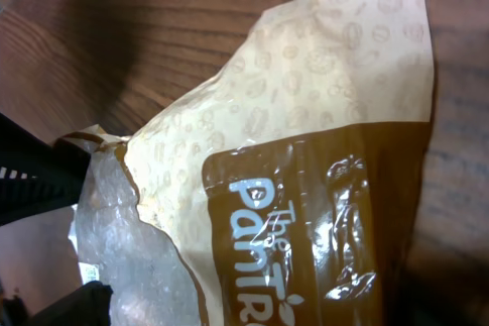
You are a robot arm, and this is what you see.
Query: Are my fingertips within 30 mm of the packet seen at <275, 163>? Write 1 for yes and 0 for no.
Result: 0
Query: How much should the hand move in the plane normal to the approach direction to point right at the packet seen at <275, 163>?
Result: right by 5 mm, up by 40 mm
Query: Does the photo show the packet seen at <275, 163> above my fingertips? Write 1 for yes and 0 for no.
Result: 1
